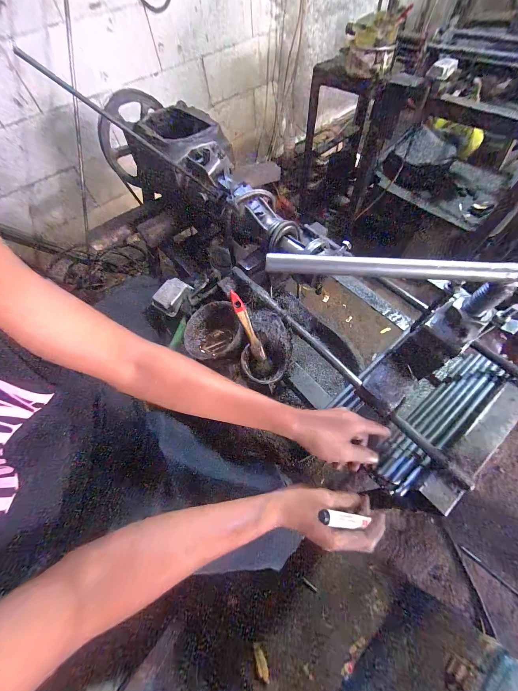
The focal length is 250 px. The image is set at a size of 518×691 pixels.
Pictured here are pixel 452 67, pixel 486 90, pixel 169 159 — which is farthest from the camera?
pixel 486 90

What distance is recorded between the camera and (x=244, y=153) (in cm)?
188.1

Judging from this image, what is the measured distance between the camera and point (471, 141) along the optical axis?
118.6cm

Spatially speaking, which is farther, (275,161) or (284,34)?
(275,161)

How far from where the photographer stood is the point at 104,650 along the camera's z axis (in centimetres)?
50.8

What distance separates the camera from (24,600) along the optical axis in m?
0.224

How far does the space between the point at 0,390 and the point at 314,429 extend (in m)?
0.335

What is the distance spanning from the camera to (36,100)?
104.5 cm

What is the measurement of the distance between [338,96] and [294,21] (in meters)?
0.475

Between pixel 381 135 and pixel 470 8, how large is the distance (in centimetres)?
147.5

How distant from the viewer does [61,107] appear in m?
1.064

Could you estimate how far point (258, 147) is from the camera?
1846 millimetres

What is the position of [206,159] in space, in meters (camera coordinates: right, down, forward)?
(-0.115, -0.407, 0.545)

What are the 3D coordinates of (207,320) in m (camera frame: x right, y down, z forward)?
(-0.107, -0.052, 0.517)

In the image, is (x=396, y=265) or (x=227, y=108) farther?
(x=227, y=108)

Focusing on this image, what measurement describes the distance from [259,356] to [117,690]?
0.672 meters

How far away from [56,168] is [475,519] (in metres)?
2.340

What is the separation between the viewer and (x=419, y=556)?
82.4cm

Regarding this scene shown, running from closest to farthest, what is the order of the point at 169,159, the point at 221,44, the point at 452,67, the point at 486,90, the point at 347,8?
the point at 169,159 → the point at 452,67 → the point at 486,90 → the point at 221,44 → the point at 347,8

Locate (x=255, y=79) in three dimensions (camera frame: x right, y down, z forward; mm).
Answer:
(-22, -1633, 1527)

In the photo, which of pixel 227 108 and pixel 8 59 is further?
pixel 227 108

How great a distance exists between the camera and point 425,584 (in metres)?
0.769

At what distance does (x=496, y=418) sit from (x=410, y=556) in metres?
0.768
